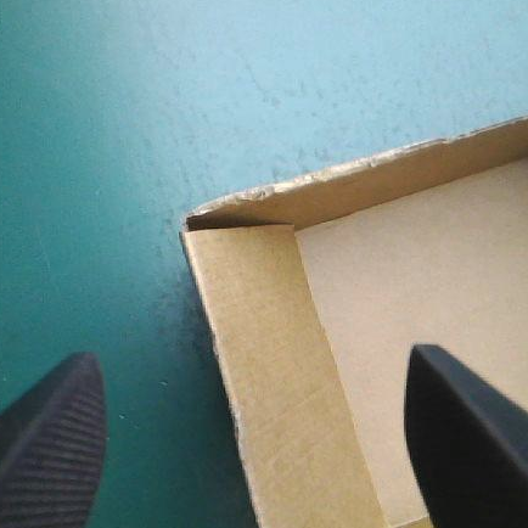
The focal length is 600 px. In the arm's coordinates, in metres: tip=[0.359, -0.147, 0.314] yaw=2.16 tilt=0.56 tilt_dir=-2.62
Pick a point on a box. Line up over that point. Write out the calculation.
Box: at (489, 245)
Where the gripper would land: (238, 368)
Offset right in the image ≈ 0.149 m
Offset up in the image ≈ 0.066 m
Image right, in the arm's axes = (cos(yaw), sin(yaw)) = (cos(2.16), sin(2.16)) = (-0.556, 0.831)
Image up, in the arm's axes = (-sin(yaw), cos(yaw)) = (-0.831, -0.556)
Move = offset right × image right + offset up × image up = 0.149 × (-0.556, 0.831) + 0.066 × (-0.831, -0.556) = (-0.138, 0.087) m
Target = tip + move = (0.359, -0.147) + (-0.138, 0.087) = (0.221, -0.060) m
Length of the move = √((-0.138)² + 0.087²) = 0.163 m
Already lined up (within 0.02 m)? 0.163 ≥ 0.02, so no
